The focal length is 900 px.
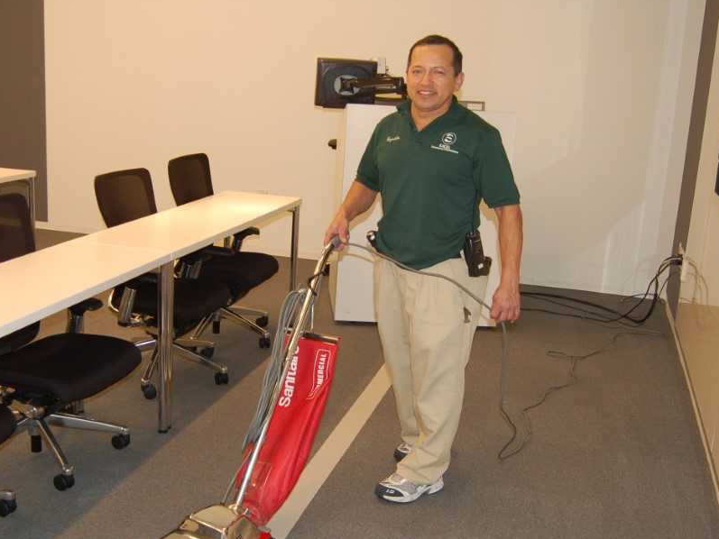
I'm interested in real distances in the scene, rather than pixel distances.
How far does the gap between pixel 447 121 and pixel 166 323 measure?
1.41 m

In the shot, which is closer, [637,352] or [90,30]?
[637,352]

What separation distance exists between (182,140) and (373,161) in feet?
13.4

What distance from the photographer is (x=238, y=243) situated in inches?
191

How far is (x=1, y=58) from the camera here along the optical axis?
728cm

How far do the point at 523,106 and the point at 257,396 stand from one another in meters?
3.19

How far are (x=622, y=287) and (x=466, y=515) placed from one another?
11.8 feet

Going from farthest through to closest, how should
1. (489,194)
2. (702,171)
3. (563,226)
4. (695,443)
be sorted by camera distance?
(563,226)
(702,171)
(695,443)
(489,194)

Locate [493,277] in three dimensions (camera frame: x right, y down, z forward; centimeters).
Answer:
(77, 4, 525)

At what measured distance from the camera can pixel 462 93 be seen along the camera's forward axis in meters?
6.37

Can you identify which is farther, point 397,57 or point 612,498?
point 397,57

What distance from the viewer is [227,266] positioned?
4.64 metres

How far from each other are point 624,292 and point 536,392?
7.52 feet

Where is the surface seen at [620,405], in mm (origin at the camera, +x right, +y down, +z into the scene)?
(1216, 635, 4257)

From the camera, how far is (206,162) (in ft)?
16.8

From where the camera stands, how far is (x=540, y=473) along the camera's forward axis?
3508 mm

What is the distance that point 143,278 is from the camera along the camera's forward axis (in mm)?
4062

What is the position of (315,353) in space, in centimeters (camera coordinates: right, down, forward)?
(-14, 26, 277)

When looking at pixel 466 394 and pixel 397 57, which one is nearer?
pixel 466 394

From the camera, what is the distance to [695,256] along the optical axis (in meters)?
4.78

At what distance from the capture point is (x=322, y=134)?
6739 mm

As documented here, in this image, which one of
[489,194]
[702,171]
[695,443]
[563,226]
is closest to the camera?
[489,194]

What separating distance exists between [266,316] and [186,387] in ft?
3.41
